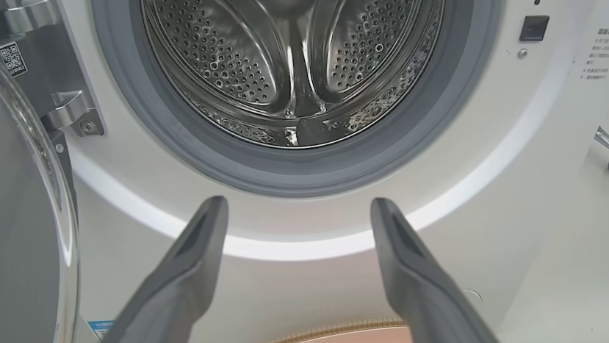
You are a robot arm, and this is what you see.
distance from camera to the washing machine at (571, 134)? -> Around 333 mm
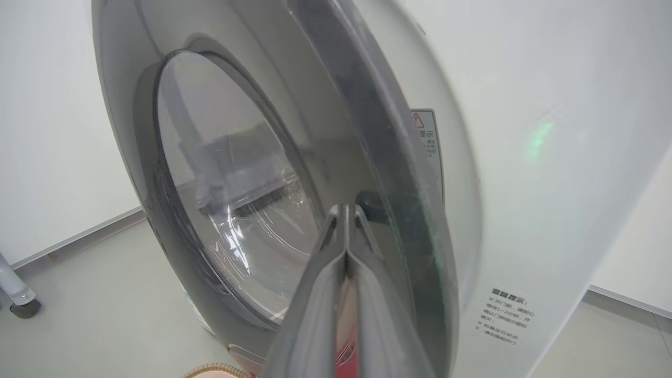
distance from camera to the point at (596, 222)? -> Around 121 mm
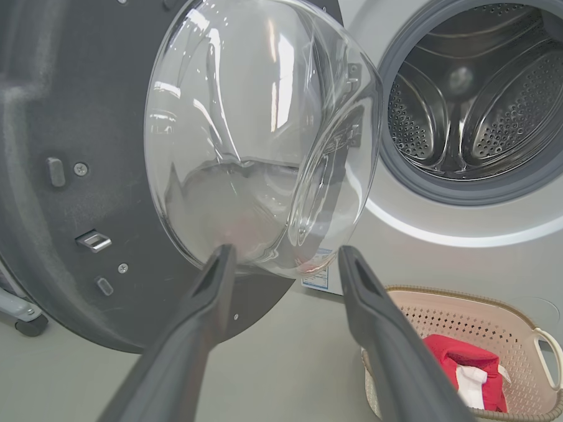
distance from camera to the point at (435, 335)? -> Around 490 mm
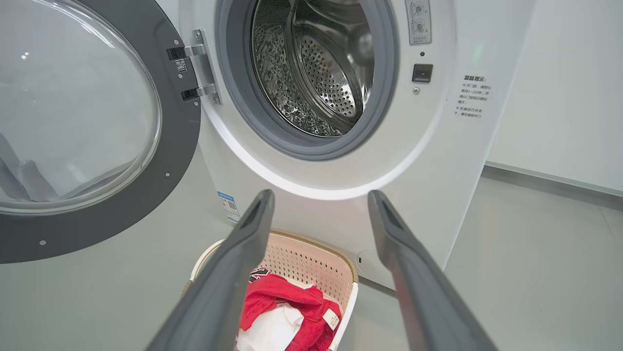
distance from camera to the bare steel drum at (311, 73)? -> Around 714 mm
